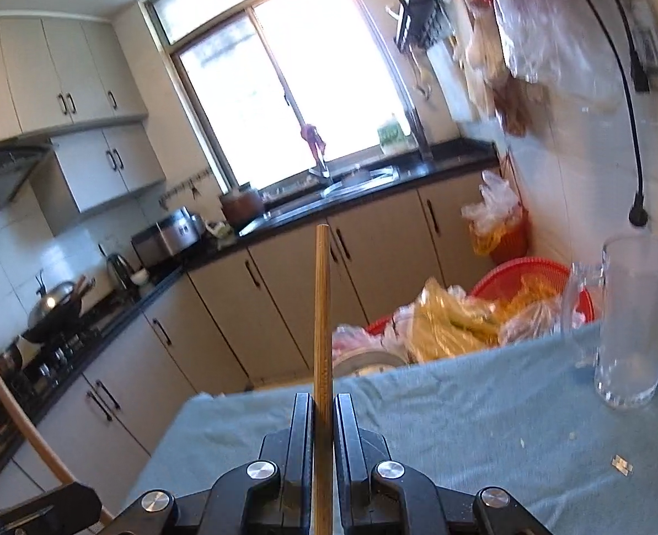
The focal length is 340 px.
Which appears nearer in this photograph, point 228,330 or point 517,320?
point 517,320

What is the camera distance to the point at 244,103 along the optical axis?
179.5 cm

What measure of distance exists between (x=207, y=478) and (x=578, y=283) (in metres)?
0.459

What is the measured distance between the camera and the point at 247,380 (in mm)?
1728

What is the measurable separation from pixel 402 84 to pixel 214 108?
1092 millimetres

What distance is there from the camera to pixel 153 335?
1.203 m

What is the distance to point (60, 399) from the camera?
72.3cm

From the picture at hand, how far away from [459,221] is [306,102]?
1.092 meters

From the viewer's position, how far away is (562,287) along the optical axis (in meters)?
0.621

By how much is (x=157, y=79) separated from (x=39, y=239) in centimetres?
116.2

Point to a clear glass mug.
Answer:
(635, 326)

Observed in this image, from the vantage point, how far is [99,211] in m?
1.533

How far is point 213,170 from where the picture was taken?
186.8 cm

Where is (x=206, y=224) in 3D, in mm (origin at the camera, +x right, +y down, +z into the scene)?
(-725, -270, 1926)

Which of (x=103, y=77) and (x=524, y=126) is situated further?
(x=103, y=77)

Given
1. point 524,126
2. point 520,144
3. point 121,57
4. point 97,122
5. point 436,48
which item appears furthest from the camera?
point 121,57

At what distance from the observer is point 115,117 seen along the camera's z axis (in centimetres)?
146.7

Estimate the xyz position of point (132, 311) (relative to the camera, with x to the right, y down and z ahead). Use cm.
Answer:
(-75.5, 14.9, 113.7)
